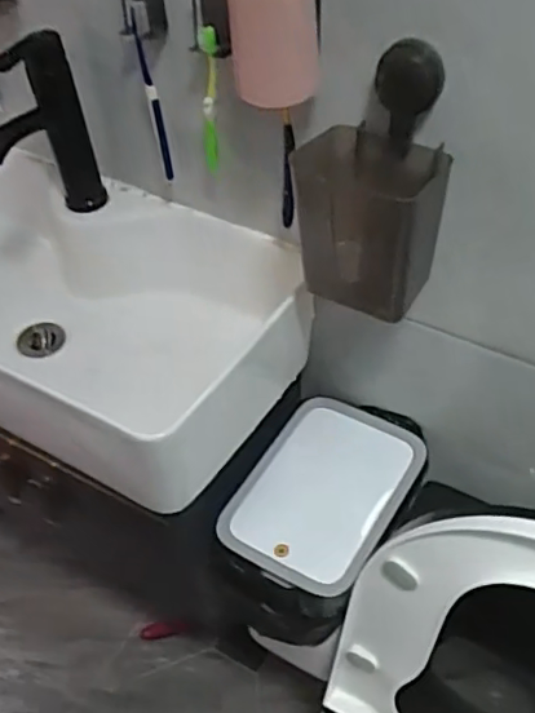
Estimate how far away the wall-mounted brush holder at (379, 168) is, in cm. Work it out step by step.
Edge pixels: (406, 38), (351, 309)
Real span: about 24.7 cm
Span in pixels = sqrt((406 - 351)^2 + (309 - 38)^2) = 277 px
Focal length: about 730 px
Distance = focal length * real span / span in pixels = 730 * 24.7 / 277 = 65.1 cm
